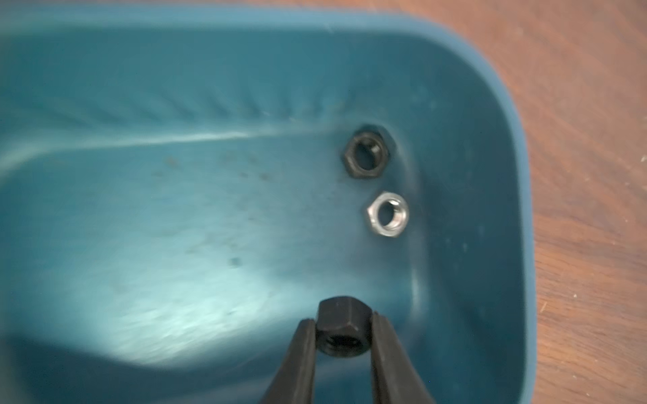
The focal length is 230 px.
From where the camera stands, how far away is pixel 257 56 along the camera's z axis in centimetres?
7.6

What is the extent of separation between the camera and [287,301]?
131mm

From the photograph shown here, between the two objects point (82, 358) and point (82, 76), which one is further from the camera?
point (82, 358)

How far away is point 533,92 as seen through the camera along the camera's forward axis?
16.6 centimetres

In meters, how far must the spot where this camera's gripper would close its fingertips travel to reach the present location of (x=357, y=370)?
0.06

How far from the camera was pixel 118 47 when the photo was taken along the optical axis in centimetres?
6.4

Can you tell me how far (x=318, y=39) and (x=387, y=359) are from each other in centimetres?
9.6

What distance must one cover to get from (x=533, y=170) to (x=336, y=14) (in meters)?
0.18

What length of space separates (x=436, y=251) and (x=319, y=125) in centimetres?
9.5

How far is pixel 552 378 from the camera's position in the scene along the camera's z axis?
0.17m

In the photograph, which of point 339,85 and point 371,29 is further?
point 339,85

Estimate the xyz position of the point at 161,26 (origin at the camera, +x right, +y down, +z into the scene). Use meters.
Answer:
(-0.046, -0.044, 0.060)

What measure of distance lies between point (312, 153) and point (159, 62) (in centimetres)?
7.5

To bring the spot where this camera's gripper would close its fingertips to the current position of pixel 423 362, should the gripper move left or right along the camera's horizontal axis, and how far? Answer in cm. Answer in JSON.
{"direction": "right", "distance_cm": 4.4}

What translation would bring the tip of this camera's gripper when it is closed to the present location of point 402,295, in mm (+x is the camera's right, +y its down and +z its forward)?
(38, 3, 48)

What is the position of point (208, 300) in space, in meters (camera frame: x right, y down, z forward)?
(-0.068, 0.049, 0.123)

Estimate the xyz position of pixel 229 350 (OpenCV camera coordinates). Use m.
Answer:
(-0.059, 0.076, 0.125)

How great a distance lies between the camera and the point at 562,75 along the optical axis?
0.17 metres

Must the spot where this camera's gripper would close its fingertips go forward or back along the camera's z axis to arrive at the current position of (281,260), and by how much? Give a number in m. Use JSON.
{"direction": "forward", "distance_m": 0.036}

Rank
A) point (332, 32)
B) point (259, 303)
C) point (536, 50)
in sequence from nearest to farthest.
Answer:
point (332, 32) → point (259, 303) → point (536, 50)

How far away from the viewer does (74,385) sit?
0.365 feet

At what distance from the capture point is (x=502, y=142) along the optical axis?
89 mm

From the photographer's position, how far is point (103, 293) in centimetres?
11.3

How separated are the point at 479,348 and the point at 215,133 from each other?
0.535 feet

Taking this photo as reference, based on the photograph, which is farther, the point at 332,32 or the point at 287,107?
the point at 287,107

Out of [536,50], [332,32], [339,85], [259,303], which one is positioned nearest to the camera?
[332,32]
